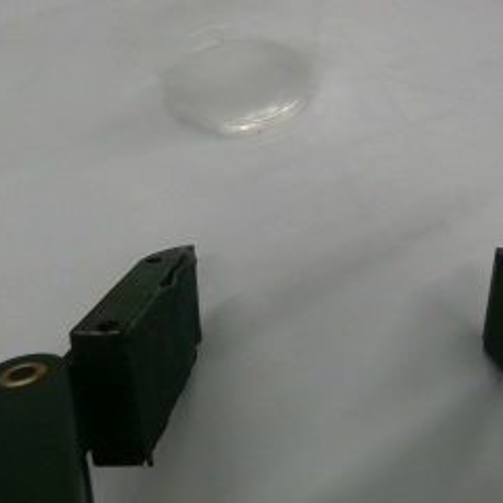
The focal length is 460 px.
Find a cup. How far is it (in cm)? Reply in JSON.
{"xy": [237, 86], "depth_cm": 15.3}
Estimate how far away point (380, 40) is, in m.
0.166
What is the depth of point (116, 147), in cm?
13.9
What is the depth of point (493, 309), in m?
0.090
